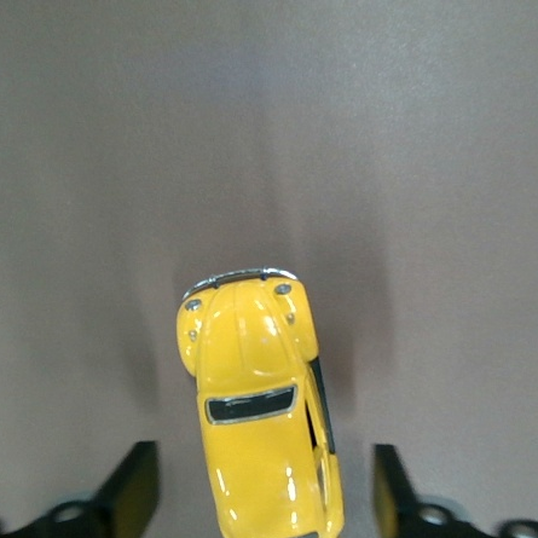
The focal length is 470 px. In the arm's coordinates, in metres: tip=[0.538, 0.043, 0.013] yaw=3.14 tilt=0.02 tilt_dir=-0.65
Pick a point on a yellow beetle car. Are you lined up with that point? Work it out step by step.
Yellow beetle car: at (260, 417)
Spot straight below the gripper: (269, 462)
Offset right in the image ~ -0.001 m
Offset up in the image ~ 0.023 m
Image right, in the arm's axes = (cos(yaw), sin(yaw)) = (cos(3.14), sin(3.14)) = (-1.000, 0.002)
Image up, in the arm's axes = (-sin(yaw), cos(yaw)) = (-0.002, -1.000)
Move = offset right * image right + offset up * image up = -0.001 * (-1.000, 0.002) + 0.023 * (-0.002, -1.000) = (0.001, -0.023) m
Goal = tip + move = (0.538, 0.043) + (0.001, -0.023) = (0.539, 0.020) m
Length of the move = sqrt(0.001**2 + (-0.023)**2) = 0.023 m
Lined up (within 0.02 m)? 0.023 >= 0.02, so no
